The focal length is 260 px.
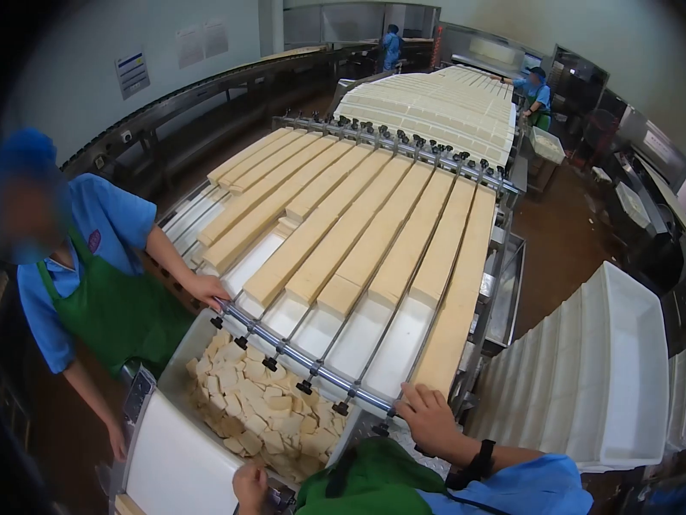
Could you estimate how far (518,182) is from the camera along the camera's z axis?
1.186 metres

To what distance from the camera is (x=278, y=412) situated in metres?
0.688

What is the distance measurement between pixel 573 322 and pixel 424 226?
64.8 centimetres

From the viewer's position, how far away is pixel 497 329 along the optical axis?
1.688 m

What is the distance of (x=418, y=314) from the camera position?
0.624m

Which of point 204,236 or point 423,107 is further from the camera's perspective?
point 423,107

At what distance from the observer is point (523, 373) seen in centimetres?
85.7

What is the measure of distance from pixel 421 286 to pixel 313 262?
281mm

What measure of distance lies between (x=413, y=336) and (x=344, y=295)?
0.635 feet

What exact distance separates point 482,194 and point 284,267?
0.726m

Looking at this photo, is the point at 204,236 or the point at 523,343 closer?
the point at 204,236

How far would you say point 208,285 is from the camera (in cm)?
62.4

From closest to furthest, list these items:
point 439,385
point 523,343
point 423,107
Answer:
point 439,385 < point 523,343 < point 423,107

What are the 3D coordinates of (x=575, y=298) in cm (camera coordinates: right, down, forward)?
(84.5, 14.4, 67.9)

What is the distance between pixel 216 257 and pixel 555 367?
1.176 m

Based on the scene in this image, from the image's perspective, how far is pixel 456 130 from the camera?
4.285 feet

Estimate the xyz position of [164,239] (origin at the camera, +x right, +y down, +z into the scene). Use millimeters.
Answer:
(-525, -55, 640)

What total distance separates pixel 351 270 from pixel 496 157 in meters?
1.157

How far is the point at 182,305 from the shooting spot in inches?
30.29

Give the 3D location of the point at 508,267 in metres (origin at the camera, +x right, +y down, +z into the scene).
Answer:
(1.480, 0.078, 2.045)

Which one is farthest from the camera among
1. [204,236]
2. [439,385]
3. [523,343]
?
[523,343]

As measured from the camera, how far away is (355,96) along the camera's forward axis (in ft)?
5.084

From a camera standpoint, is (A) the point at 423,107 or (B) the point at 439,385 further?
(A) the point at 423,107
